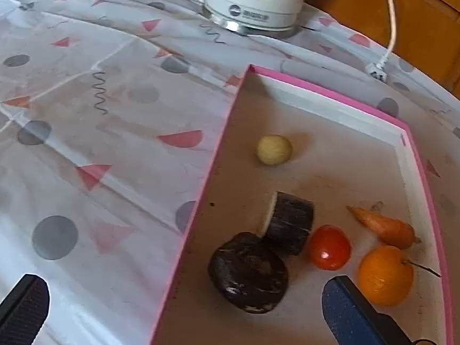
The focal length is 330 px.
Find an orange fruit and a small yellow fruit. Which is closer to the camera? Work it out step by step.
Orange fruit: at (384, 274), depth ≈ 17.1 cm
Small yellow fruit: at (272, 149), depth ≈ 24.4 cm
Compare the depths: 17.1 < 24.4
Answer: orange fruit
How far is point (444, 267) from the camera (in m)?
0.179
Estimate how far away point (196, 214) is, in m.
0.190
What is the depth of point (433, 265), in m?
0.191
